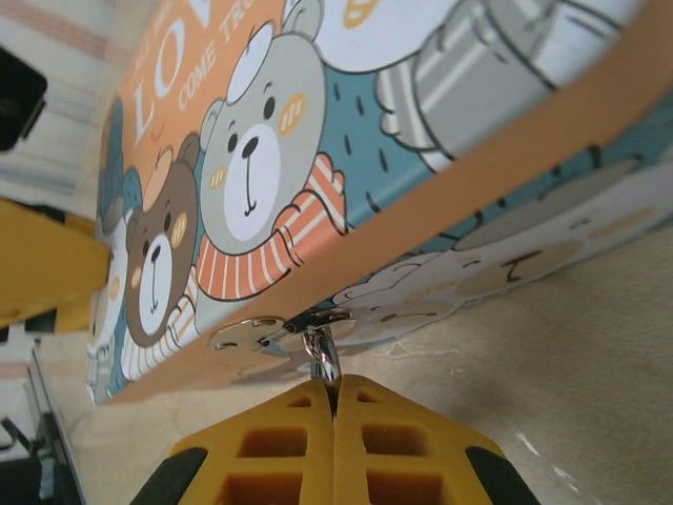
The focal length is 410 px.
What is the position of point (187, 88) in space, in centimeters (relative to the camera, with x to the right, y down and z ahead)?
(-3.9, -4.2, 10.6)

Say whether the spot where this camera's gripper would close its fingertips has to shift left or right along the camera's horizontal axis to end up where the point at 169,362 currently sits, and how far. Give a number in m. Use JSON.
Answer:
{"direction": "left", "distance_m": 0.039}

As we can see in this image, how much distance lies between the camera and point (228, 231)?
7.7 centimetres

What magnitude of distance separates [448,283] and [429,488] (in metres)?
0.042

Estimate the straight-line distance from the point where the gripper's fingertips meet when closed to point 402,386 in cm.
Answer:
4.3

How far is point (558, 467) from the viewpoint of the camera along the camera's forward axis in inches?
3.77

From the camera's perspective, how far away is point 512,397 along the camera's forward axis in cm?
10.6

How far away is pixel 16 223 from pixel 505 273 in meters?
0.138

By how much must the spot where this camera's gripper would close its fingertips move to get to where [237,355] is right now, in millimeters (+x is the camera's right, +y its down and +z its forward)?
(-25, -11, 6)

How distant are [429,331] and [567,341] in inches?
1.56

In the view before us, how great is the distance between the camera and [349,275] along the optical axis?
6.7 centimetres

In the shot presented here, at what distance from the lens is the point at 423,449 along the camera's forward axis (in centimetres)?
6.9

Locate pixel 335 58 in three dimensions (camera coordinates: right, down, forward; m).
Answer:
(0.000, -0.029, 0.061)

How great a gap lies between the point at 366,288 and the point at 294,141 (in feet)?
0.099

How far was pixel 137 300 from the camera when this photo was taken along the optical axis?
0.109 metres

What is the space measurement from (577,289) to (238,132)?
3.40 inches

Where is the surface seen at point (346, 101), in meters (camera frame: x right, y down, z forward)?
(0.001, -0.021, 0.058)

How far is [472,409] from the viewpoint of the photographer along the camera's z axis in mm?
113

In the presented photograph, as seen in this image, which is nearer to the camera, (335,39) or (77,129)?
(335,39)

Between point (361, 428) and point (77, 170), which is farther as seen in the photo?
point (77, 170)

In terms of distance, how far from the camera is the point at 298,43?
7.0 cm

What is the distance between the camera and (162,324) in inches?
3.67

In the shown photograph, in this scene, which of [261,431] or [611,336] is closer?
[261,431]

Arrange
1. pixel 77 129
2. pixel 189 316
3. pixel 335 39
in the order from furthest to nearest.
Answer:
pixel 77 129, pixel 189 316, pixel 335 39

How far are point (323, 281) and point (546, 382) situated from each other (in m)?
0.069

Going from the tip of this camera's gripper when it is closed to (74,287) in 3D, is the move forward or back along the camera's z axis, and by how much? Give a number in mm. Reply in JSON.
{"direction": "forward", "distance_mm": 36}

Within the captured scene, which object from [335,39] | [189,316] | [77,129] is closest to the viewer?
[335,39]
